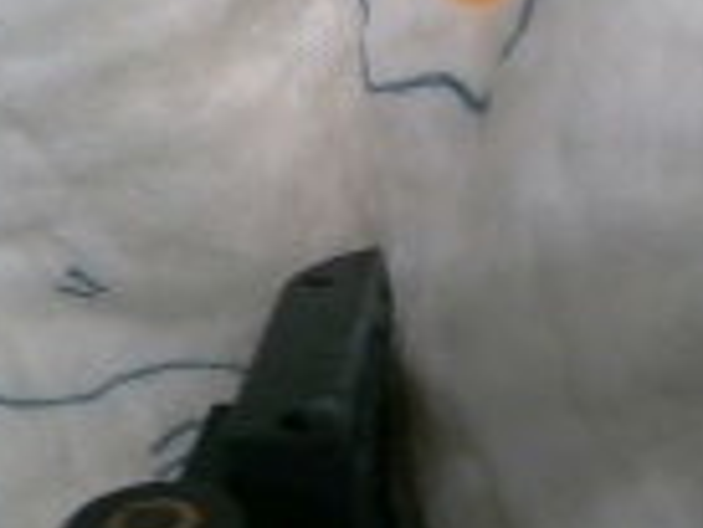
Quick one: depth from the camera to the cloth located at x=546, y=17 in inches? 3.4
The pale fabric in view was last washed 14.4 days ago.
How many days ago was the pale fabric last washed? The pale fabric was last washed 14.4 days ago.
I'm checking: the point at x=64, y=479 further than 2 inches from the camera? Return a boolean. true
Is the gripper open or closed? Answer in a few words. It looks closed.
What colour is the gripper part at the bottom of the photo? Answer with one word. Black
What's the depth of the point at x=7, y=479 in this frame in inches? 3.9
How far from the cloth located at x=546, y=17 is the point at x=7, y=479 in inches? 2.3
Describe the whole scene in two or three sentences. A dark gripper part with small holes reaches up from the bottom of the photo over pale fabric. The fabric has thin dark blue drawn lines and a bit of orange at the top edge. The picture is blurry and the right side is more shaded.
